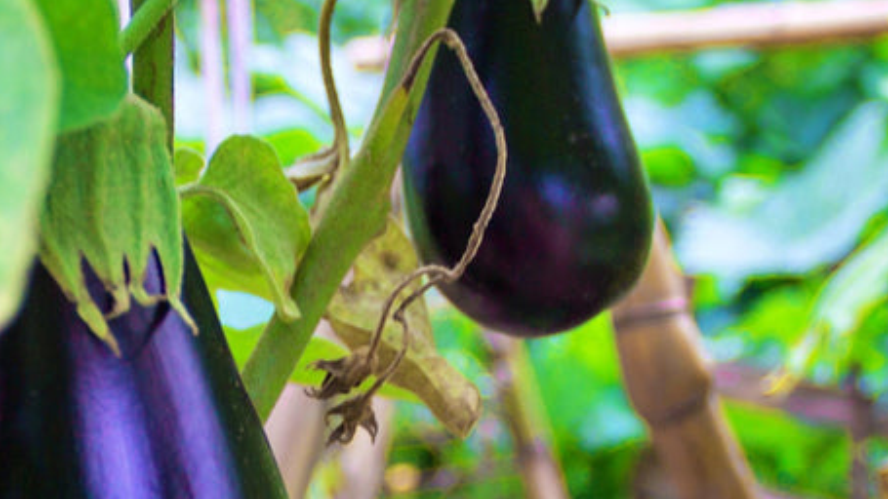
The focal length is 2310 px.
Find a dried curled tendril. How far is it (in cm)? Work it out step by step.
Location: (362, 363)
Edge pixels: (346, 441), (463, 43)
Span in pixels = √((463 - 346)² + (441 - 43)²) = 415 px
True span ≈ 13.8 cm
Distance from the camera = focal length · true span / span in pixels = 2310 · 13.8 / 415 = 76.8 cm
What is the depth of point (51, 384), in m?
0.62
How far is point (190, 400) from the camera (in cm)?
62.3
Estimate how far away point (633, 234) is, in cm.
80.4
